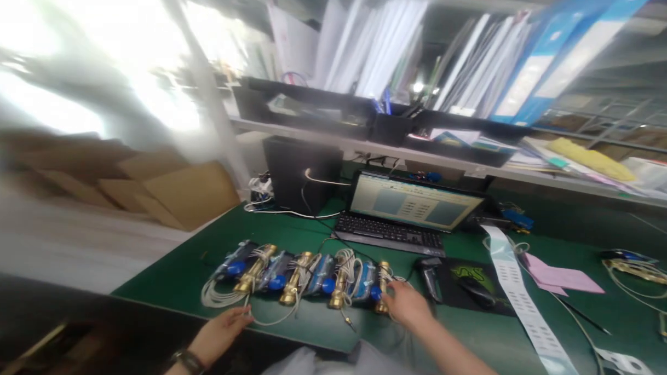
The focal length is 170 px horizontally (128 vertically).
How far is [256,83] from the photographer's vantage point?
43.8 centimetres

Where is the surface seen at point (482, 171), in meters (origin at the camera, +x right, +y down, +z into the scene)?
(0.404, -0.059, 0.416)

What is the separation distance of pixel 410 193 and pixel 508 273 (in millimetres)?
536

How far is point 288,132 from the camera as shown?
0.52 meters

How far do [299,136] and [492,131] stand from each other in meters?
0.51

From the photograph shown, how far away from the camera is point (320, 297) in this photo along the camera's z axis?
502mm

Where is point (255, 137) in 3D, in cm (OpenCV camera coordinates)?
(-24.0, -21.2, 59.0)

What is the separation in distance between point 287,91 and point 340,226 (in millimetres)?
586

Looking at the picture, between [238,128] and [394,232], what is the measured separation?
0.72m

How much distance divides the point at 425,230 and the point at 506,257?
1.041ft

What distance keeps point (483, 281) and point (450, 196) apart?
42.0 centimetres

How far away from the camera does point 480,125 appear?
0.38 meters

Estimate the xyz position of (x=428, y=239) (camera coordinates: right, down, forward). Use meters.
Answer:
(0.379, 0.276, 0.648)

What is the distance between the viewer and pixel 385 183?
22.23 inches

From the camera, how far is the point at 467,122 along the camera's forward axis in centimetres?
39.3

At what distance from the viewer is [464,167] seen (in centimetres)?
42.5

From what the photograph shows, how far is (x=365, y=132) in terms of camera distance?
0.43m

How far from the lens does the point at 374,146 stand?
0.46 metres
